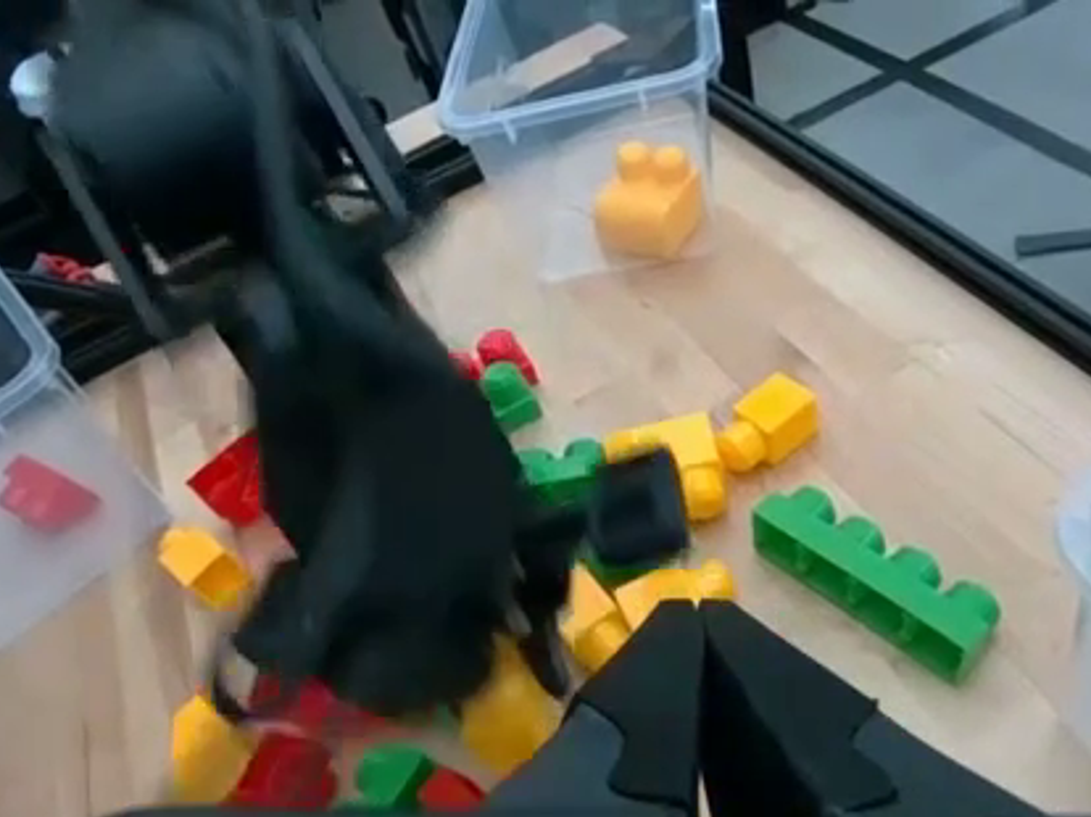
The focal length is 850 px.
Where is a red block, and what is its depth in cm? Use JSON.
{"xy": [46, 499], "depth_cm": 51.7}
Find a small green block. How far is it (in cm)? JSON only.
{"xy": [396, 765], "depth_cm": 40.5}
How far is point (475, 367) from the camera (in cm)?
57.3
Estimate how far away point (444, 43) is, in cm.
227.7
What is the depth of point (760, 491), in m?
0.491
